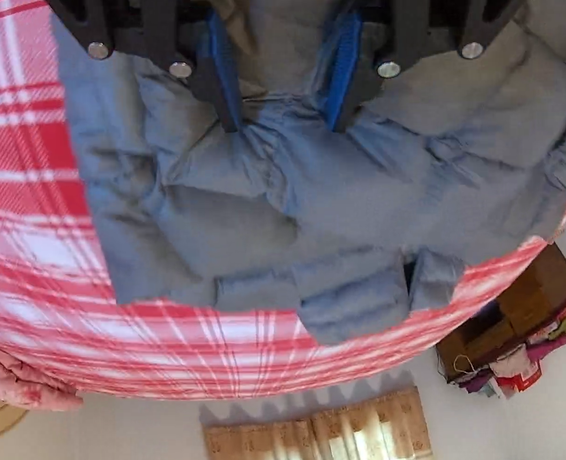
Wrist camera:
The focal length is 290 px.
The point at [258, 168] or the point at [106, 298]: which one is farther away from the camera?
the point at [106, 298]
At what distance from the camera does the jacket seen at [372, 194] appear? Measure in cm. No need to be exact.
approximately 14 centimeters
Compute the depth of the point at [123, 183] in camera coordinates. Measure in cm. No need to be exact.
approximately 13 centimeters
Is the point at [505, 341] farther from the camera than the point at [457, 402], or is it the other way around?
the point at [457, 402]
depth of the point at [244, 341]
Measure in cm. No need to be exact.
approximately 40 centimeters
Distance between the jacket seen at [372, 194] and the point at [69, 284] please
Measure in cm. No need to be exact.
approximately 29 centimeters
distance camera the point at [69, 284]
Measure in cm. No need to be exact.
approximately 23 centimeters
